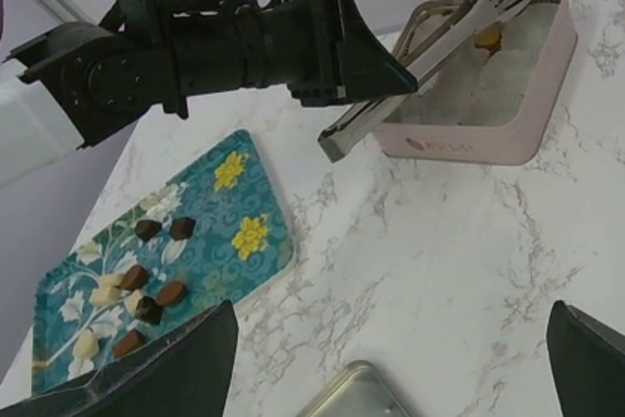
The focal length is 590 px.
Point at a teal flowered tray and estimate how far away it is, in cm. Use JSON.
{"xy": [241, 244], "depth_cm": 67.7}
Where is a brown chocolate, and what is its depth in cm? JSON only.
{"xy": [175, 290], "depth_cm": 66.7}
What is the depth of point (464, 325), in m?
0.50
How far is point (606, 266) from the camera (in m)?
0.47
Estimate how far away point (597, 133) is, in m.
0.54
